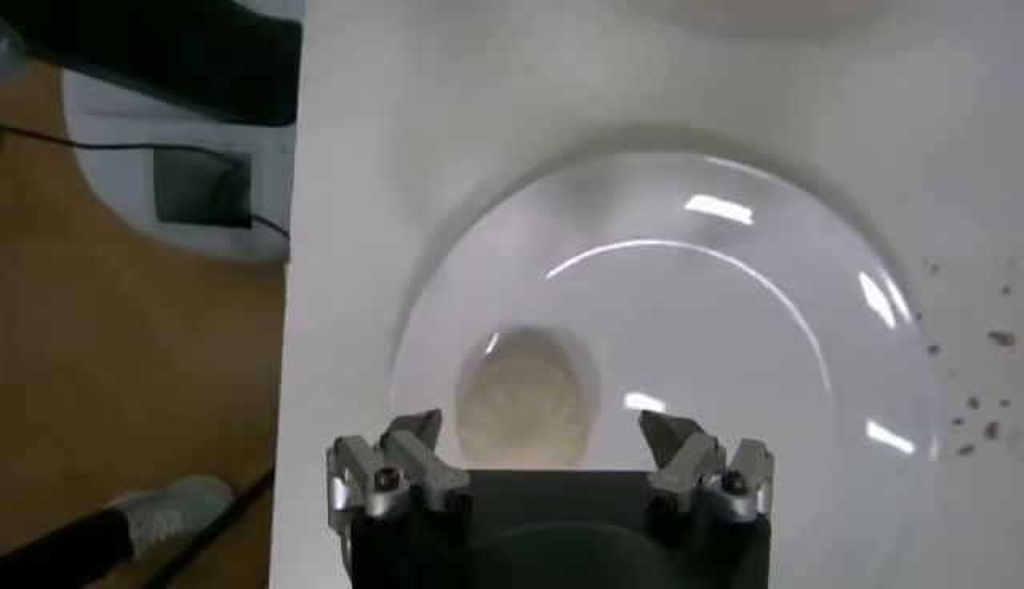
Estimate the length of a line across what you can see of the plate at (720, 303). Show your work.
Real span ≈ 30.9 cm
Edge pixels: (446, 254), (933, 442)
Span in the image = √((933 − 446)² + (442 − 254)²) = 522 px
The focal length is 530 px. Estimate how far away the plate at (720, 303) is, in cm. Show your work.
Depth = focal length × real span ÷ span in the image = 530 × 30.9 ÷ 522 = 31.4 cm
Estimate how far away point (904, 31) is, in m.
0.318
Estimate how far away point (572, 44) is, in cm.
32.6
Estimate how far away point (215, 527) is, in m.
0.815
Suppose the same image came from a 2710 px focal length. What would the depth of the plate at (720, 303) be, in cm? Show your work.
Depth = focal length × real span ÷ span in the image = 2710 × 30.9 ÷ 522 = 160.4 cm
